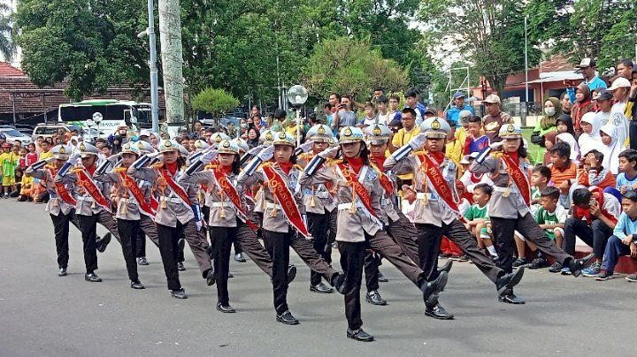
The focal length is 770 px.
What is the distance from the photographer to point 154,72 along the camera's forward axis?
2361 centimetres

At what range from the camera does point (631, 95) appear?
10.9 metres

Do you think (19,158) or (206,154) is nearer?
(206,154)

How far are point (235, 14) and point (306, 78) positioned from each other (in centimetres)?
420

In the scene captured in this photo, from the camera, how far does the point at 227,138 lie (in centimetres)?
902

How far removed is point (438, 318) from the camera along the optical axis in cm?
761

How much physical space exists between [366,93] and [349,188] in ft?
72.8

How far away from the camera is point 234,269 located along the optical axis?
10969 mm

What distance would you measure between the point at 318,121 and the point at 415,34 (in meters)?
41.4

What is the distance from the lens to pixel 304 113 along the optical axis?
33438mm

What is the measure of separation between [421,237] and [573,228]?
272cm

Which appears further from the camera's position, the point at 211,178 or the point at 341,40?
the point at 341,40

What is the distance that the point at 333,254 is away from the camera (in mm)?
12070

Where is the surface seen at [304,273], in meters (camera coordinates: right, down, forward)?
(-0.19, 1.29, 10.45)

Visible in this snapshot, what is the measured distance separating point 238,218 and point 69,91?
3043 cm

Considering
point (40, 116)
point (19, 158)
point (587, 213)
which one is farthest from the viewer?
point (40, 116)

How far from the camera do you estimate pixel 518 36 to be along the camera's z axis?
4975 cm

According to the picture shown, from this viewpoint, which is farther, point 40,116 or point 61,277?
point 40,116

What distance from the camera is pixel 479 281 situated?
948 centimetres

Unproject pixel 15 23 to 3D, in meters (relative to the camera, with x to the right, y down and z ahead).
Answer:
(-14.48, -7.42, 36.69)

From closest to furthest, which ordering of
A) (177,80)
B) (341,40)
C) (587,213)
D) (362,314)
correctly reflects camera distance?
(362,314), (587,213), (177,80), (341,40)

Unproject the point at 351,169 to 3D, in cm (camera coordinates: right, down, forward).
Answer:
(32, -9, 732)

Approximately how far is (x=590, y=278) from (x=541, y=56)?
4302 centimetres
